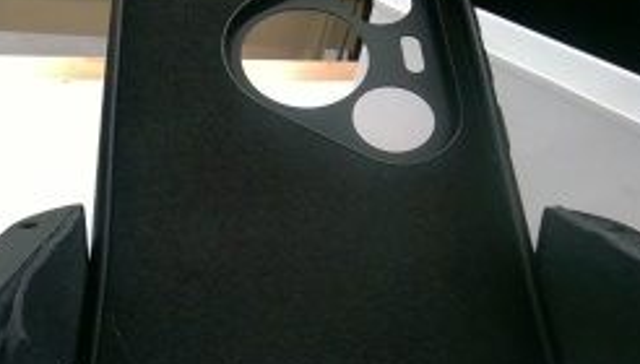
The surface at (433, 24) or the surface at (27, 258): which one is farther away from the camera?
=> The surface at (433, 24).
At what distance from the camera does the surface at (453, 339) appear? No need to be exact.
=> 0.08 m.
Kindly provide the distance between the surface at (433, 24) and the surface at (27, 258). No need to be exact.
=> 0.09 m.
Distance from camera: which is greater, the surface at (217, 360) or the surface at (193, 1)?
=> The surface at (193, 1).
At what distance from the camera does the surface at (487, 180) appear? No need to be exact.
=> 0.10 m.
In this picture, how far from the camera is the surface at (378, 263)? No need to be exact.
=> 0.09 m.
